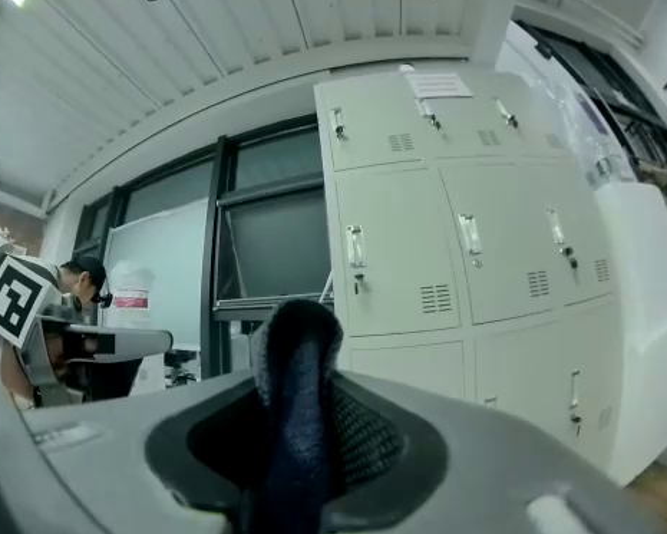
Distance from pixel <247, 244> to pixel <412, 273>?
(a) 9 ft
(b) 4 ft
(c) 2 ft
(d) 18 ft
(b) 4 ft
Give me the depth of pixel <306, 239>.
(a) 5 ft
(b) 2 ft
(c) 1 ft
(d) 3 ft
(a) 5 ft
Distance of pixel <135, 302> from the lens? No need to be exact.
3 ft
From the camera, how far is pixel <286, 104>?
(a) 7 ft
(b) 5 ft
(c) 11 ft
(b) 5 ft
Say whether pixel <455, 243> is located less than 0.8 ft from the camera that shot this.
(a) Yes
(b) No
(b) No
